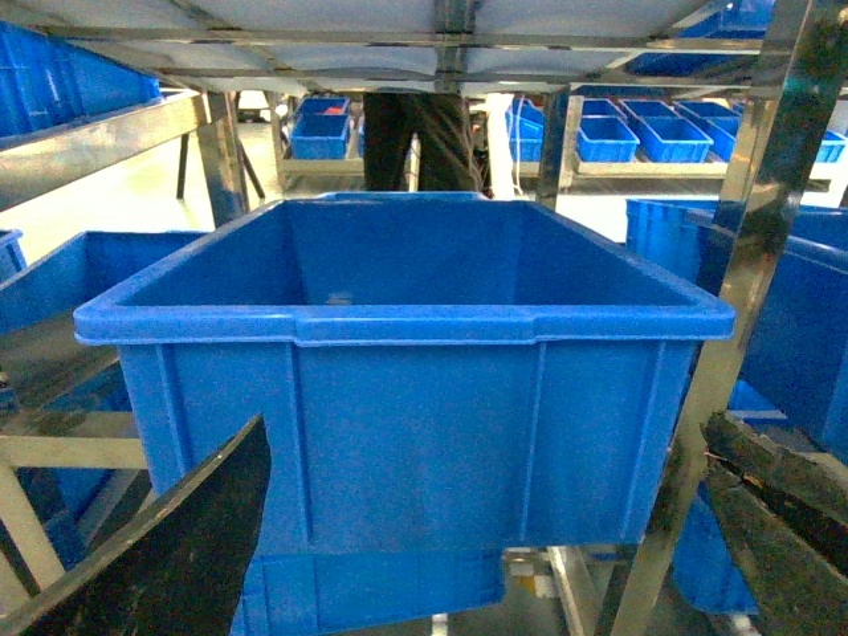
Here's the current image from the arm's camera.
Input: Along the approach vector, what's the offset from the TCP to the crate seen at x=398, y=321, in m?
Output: Roughly 0.159 m.
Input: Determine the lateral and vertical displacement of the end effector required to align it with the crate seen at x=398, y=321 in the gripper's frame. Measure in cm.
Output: 2.6 cm to the left and 6.1 cm down.
